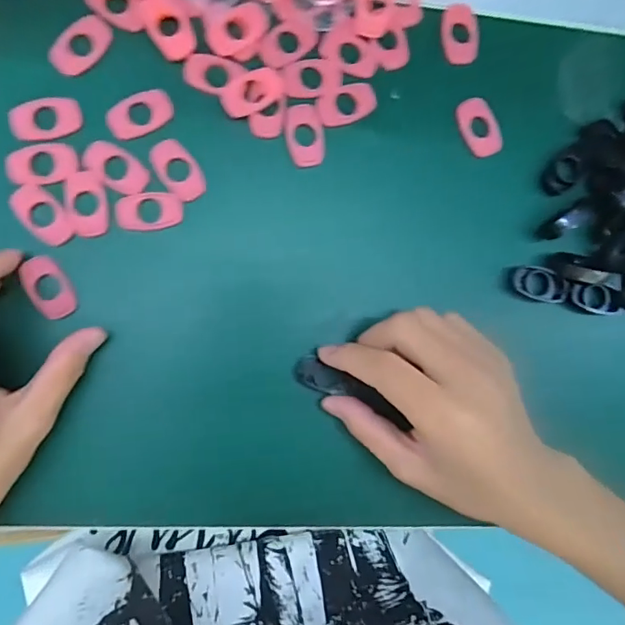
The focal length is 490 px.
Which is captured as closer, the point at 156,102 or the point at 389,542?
the point at 156,102

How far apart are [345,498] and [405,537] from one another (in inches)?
5.14

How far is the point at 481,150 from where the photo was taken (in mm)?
286

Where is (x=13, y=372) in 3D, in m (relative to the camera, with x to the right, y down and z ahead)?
(-0.153, 0.030, 0.240)

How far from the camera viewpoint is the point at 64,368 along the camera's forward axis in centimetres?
22.8

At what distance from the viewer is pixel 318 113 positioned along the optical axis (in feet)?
0.874

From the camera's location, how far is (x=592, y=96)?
0.983 ft

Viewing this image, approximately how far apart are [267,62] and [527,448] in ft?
0.787

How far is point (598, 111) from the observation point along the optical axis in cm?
29.8

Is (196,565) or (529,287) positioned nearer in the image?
(529,287)

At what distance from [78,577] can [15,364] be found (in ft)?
0.507

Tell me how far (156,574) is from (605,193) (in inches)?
15.52

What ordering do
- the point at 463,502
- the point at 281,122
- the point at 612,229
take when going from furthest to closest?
the point at 612,229
the point at 281,122
the point at 463,502

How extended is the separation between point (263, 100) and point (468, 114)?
116 millimetres

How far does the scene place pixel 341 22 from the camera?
268mm

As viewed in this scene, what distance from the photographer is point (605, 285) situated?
0.296 m

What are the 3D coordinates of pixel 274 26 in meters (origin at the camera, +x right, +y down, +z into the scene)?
(-0.021, -0.151, 0.263)

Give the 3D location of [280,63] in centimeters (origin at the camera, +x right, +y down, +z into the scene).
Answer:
(-1.8, -13.2, 26.4)

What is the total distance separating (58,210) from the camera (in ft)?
0.790

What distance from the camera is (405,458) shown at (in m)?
0.243

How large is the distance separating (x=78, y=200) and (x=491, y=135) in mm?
228

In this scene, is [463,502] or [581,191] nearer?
[463,502]

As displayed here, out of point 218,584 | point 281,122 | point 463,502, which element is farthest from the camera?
point 218,584
